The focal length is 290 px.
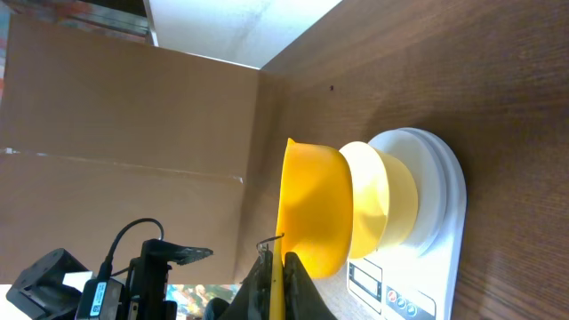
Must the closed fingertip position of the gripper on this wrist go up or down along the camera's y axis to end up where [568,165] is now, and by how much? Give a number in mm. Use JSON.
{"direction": "up", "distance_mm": 30}

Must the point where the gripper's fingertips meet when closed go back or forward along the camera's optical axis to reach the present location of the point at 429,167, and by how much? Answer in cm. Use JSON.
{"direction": "forward", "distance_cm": 17.2}

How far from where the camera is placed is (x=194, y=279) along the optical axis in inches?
42.10

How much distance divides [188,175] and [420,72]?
2.838 ft

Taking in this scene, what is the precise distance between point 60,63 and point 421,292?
1.127 m

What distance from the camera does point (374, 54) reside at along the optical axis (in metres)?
0.430

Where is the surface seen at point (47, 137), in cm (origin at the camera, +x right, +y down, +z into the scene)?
(-74.0, -7.0, 90.2)

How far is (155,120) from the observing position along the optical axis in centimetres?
98.8

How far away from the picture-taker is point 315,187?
123 millimetres

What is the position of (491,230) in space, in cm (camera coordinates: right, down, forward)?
(17.9, 6.1, 24.5)

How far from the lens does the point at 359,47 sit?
18.54 inches

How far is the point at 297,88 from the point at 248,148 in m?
0.431

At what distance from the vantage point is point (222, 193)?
3.511 feet

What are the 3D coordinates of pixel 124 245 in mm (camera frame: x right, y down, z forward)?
(-537, 295, 979)

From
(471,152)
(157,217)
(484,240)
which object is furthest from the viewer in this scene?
(157,217)

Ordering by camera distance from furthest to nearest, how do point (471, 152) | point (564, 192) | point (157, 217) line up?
point (157, 217) → point (471, 152) → point (564, 192)

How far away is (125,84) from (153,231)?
19.99 inches

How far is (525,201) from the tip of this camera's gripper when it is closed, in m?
0.231

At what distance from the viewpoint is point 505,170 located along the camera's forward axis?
0.240 meters

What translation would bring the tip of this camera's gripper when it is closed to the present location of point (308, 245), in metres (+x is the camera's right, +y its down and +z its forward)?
(0.011, -0.001, 0.020)

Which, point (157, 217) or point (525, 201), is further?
point (157, 217)

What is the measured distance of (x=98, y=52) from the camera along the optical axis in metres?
0.928

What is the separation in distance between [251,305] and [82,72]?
1.112 m

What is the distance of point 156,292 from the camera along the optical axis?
363 millimetres

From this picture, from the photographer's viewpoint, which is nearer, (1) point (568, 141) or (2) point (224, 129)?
(1) point (568, 141)

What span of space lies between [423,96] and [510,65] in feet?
0.305
